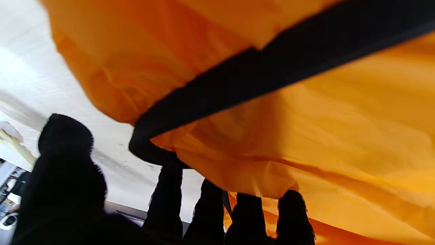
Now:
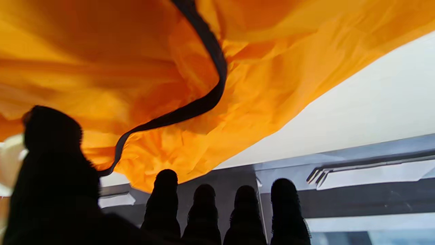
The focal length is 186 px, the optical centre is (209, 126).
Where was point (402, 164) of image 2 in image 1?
out of view
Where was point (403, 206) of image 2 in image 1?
out of view
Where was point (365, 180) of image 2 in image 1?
out of view
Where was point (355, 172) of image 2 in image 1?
out of view
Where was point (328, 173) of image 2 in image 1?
out of view
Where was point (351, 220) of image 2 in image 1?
out of view
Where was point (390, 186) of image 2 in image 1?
out of view
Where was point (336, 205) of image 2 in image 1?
out of view
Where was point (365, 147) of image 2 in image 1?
out of view
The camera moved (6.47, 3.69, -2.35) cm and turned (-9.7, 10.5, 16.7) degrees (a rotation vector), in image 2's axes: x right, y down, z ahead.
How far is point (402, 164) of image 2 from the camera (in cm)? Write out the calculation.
Same point in image 1: out of view, so can't triangulate
Depth ≈ 37.7 cm
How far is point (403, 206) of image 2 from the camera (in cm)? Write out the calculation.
Same point in image 1: out of view, so can't triangulate
Depth ≈ 37.0 cm
